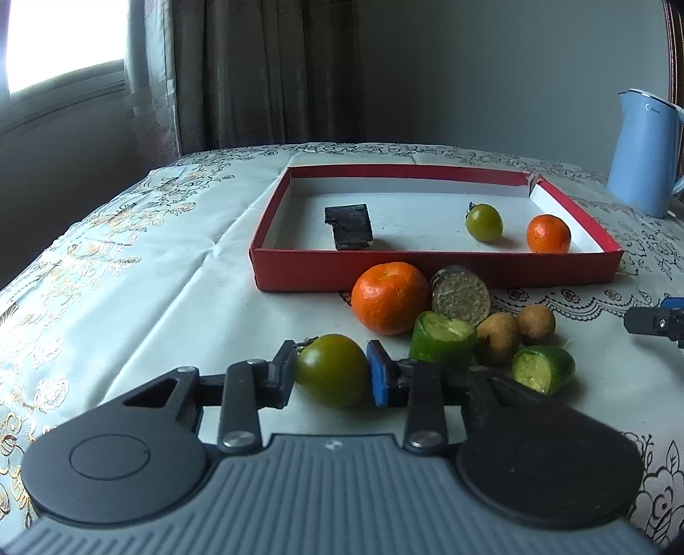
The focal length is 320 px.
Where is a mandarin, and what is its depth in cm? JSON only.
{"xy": [390, 293], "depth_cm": 16.8}
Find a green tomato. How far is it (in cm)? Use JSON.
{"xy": [483, 220], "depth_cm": 25.6}
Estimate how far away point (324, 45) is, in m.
0.98
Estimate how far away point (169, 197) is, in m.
0.41
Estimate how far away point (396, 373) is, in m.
0.10
